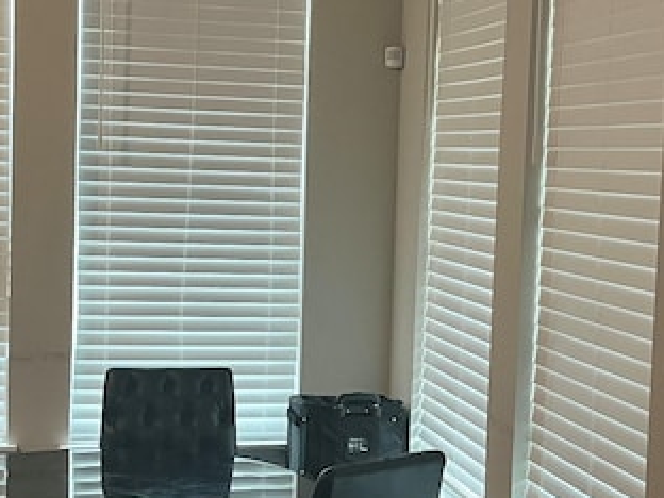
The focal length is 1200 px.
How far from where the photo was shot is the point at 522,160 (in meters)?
3.31

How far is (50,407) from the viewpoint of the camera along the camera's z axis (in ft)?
14.4

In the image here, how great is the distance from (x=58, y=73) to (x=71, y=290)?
30.9 inches

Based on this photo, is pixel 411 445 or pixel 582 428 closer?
pixel 582 428

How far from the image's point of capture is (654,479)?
8.47 ft

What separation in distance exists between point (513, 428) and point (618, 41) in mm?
1124

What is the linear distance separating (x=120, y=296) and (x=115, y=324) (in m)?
0.10

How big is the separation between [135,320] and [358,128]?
1109 millimetres

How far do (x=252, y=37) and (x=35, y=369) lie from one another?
4.80ft

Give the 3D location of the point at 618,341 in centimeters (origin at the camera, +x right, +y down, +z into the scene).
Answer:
(67, 22, 282)

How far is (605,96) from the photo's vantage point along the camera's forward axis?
292 cm

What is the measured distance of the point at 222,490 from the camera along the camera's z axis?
3.43 meters

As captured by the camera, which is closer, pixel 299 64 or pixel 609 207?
pixel 609 207

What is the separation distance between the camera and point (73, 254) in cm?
436

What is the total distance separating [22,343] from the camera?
434cm

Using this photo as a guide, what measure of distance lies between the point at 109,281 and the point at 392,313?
1088 millimetres

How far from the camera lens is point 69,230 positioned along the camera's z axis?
4.35 meters

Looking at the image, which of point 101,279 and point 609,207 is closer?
point 609,207

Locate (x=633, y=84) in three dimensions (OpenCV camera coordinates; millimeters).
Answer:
(687, -377, 2768)

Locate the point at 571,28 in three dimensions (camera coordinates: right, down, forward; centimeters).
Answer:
(62, -57, 312)

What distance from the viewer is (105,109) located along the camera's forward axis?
14.4 ft
